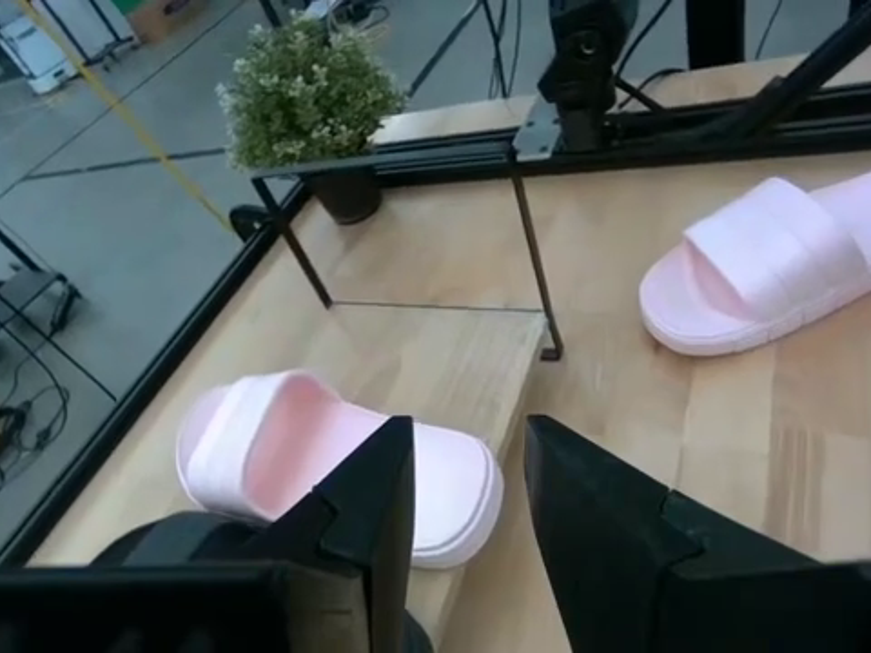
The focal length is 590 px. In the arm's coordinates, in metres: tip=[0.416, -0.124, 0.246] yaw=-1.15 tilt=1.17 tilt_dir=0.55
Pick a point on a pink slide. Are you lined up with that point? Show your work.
Pink slide: at (842, 236)
Going straight down, the gripper lands: below the image
Offset right in the image ≈ 0.206 m
Offset up in the image ≈ 0.231 m
Image right, in the arm's axes = (cos(yaw), sin(yaw)) = (cos(-1.15), sin(-1.15)) = (0.408, -0.913)
Image up, in the arm's axes = (-sin(yaw), cos(yaw)) = (0.913, 0.408)
Move = offset right × image right + offset up × image up = 0.206 × (0.408, -0.913) + 0.231 × (0.913, 0.408) = (0.295, -0.094) m
Goal = tip + move = (0.416, -0.124) + (0.295, -0.094) = (0.711, -0.218) m
Length of the move = √(0.295² + (-0.094)²) = 0.310 m
Lined up (within 0.02 m)? 0.310 ≥ 0.02, so no
